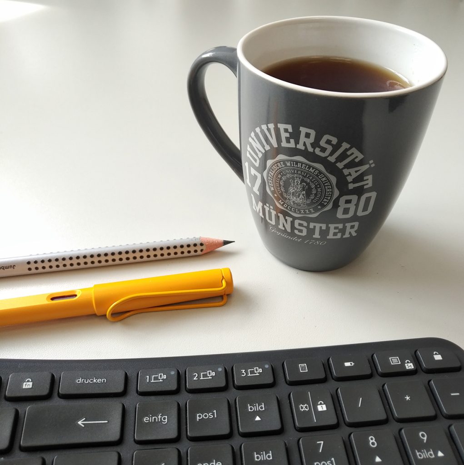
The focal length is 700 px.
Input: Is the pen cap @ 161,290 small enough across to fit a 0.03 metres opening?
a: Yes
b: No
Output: a
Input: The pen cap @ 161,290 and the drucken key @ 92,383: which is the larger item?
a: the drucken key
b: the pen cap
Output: b
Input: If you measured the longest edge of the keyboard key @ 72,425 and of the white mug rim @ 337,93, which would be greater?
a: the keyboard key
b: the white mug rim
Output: b
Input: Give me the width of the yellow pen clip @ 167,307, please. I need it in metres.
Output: 0.008 metres
